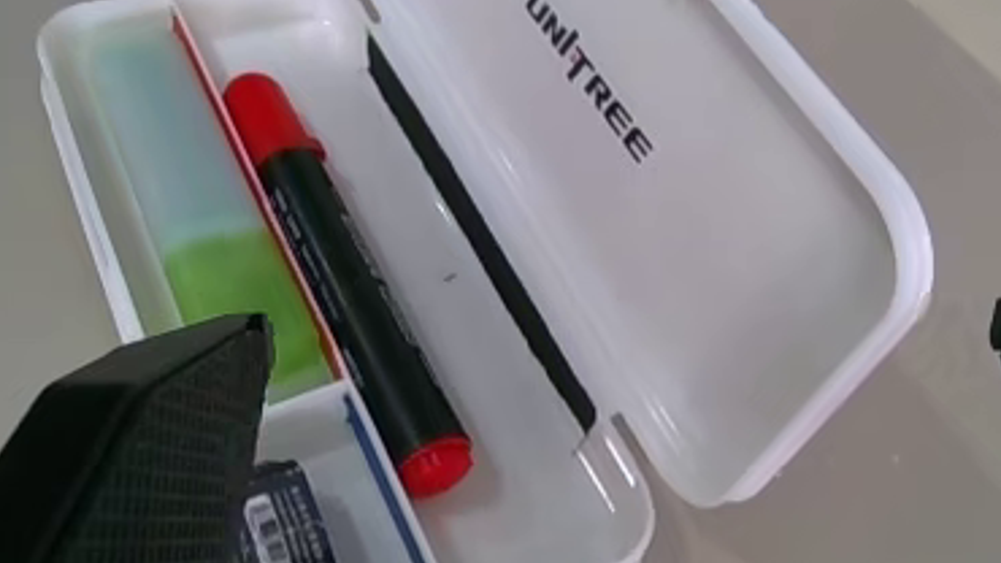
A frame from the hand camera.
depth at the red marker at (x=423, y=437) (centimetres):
22
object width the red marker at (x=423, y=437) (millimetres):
15
